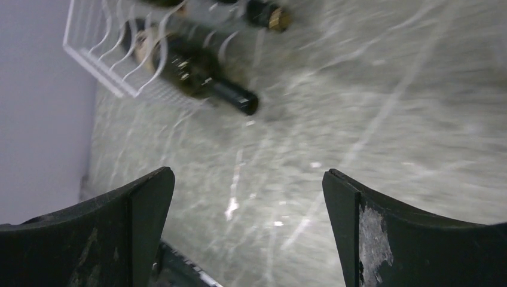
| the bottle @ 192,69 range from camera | 0.341m. |
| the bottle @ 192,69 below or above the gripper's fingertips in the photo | Above. |
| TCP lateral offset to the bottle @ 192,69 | Left: 0.081m. |
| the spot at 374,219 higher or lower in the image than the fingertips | Lower. |
